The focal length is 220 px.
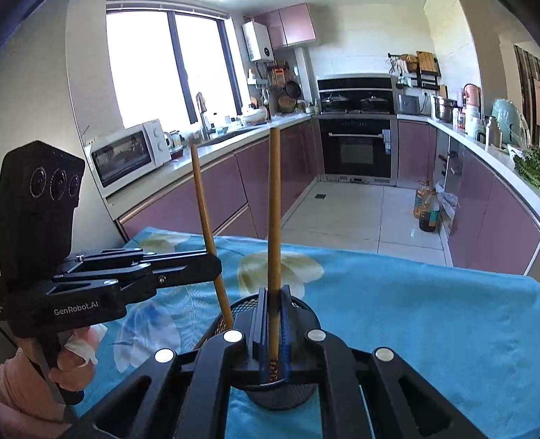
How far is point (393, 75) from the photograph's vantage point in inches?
72.25

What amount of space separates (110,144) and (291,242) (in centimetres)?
134.3

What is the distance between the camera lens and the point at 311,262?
0.33m

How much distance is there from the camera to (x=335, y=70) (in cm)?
217.0

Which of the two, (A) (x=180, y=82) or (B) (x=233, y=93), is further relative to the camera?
(B) (x=233, y=93)

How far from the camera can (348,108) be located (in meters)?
2.07

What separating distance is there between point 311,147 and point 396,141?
92.0 cm

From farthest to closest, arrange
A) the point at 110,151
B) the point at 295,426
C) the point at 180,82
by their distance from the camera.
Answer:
the point at 180,82
the point at 110,151
the point at 295,426

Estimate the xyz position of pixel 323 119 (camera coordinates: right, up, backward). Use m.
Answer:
(0.559, 1.063, -2.121)

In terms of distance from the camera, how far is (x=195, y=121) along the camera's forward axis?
170.5 centimetres

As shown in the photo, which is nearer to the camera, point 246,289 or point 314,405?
point 314,405

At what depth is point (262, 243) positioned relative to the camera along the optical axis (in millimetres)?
386

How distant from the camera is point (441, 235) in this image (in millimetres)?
1295

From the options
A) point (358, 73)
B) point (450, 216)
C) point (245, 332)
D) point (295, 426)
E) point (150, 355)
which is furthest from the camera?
point (358, 73)

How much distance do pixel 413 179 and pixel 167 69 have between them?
2543 mm

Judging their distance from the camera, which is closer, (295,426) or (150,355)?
(295,426)

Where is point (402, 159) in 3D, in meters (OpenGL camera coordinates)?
(1.348, 0.653, -1.917)

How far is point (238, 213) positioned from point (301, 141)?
1.23 metres

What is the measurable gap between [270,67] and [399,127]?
1668 millimetres

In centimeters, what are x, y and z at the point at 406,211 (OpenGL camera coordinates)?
(120.9, 9.7, -169.1)

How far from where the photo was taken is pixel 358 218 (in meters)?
1.74

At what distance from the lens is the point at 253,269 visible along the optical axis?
34.1 cm

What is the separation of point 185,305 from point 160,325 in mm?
54
